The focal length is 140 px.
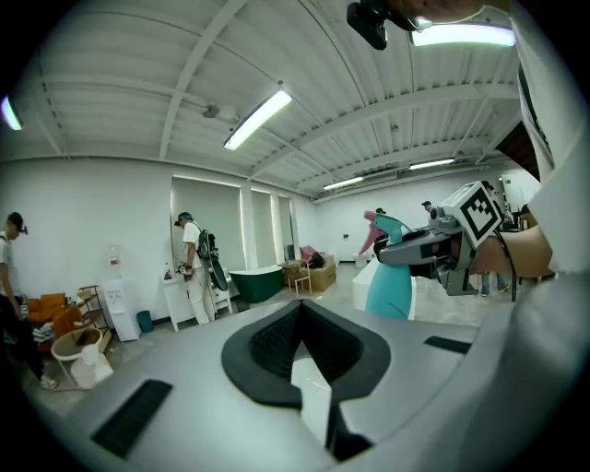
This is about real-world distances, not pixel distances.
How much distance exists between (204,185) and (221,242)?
4.072ft

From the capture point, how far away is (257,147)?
2.297 m

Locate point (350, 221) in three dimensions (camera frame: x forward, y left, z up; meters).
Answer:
(4.479, -1.850, 0.410)

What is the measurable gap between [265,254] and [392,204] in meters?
4.012

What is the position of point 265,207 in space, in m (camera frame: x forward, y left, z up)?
(3.701, 0.839, 0.711)

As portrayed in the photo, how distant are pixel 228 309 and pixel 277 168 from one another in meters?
3.237

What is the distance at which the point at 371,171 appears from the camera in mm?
3566

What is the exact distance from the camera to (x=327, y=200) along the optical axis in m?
4.835

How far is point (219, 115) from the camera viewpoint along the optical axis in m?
1.107

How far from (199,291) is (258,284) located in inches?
43.99

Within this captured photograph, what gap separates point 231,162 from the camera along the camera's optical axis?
8.569 feet

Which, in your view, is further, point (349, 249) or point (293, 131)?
point (349, 249)

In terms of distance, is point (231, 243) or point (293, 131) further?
point (231, 243)

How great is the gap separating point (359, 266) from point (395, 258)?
173.31 inches

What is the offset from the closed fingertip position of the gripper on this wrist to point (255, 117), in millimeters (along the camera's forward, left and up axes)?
(1136, 452, 1351)

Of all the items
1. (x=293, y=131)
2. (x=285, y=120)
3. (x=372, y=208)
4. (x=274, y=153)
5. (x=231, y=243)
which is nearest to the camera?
(x=285, y=120)

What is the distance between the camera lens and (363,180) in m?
3.857

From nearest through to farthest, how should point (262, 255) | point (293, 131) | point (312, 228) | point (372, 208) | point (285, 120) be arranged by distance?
point (285, 120)
point (293, 131)
point (262, 255)
point (372, 208)
point (312, 228)

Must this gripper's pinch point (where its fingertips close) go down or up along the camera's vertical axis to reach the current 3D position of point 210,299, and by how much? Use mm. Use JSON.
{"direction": "down", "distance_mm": 889}

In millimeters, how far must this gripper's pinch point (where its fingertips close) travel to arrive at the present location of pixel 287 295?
2891

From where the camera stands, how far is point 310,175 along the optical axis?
3789 mm

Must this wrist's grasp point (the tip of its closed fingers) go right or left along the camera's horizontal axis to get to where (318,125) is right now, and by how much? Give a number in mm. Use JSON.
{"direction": "right", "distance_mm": 353}

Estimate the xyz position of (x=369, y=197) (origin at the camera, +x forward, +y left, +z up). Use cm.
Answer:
(405.9, -234.3, 115.6)

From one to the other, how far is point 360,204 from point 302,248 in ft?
7.859

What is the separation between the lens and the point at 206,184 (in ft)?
8.129

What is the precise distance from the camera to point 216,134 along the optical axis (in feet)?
5.590

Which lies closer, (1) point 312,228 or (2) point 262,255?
(2) point 262,255
